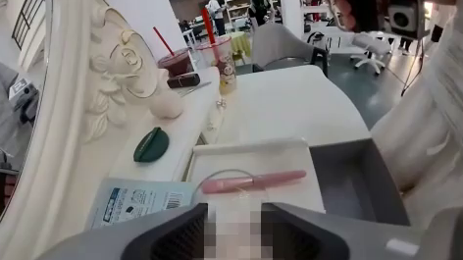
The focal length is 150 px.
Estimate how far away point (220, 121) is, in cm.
31.7
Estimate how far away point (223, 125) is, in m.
0.33
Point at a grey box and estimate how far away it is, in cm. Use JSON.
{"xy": [364, 180], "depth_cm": 16.2}
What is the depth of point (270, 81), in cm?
40.5
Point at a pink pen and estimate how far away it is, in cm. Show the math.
Location: (250, 180)
Edges: (201, 186), (302, 178)
Size in pixels = √((302 − 201)² + (186 − 178)²) = 101 px
True size ≈ 10.5 cm
Distance from the camera = focal length × true size / size in pixels = 150 × 10.5 / 101 = 15.6 cm
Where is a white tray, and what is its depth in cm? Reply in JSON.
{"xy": [214, 162], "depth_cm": 17.3}
